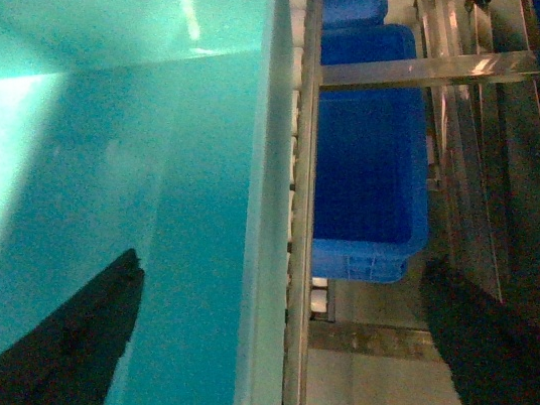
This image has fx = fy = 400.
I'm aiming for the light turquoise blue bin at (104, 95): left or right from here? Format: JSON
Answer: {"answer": "left"}
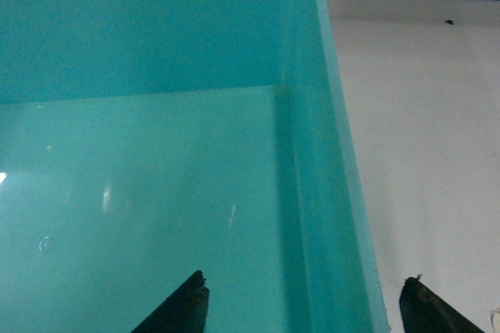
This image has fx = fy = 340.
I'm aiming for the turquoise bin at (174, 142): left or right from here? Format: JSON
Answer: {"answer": "left"}
